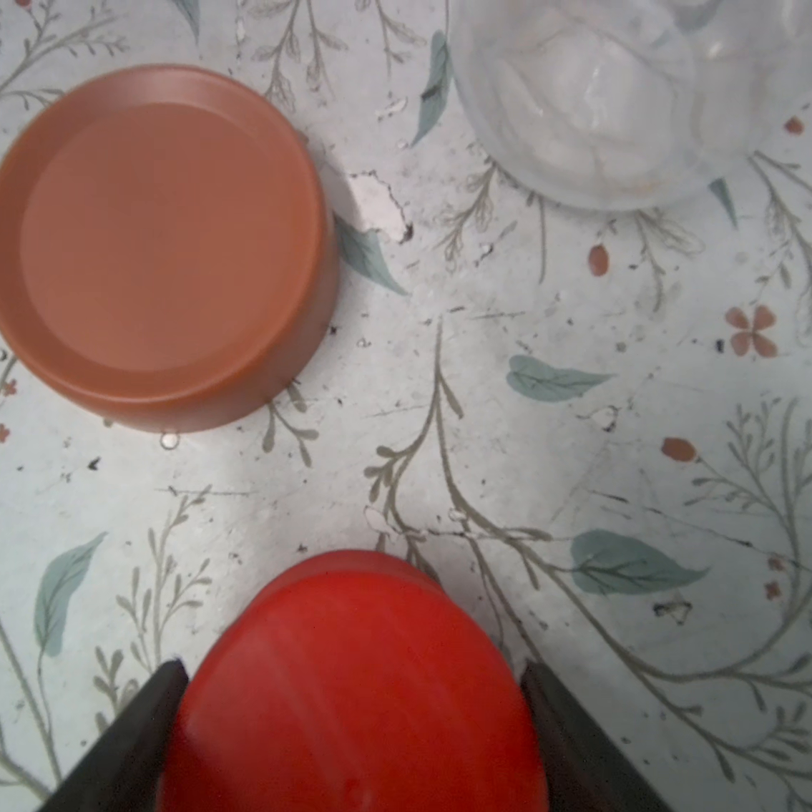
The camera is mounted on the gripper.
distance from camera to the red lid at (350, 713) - 80 mm
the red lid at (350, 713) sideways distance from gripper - 1 mm to the left
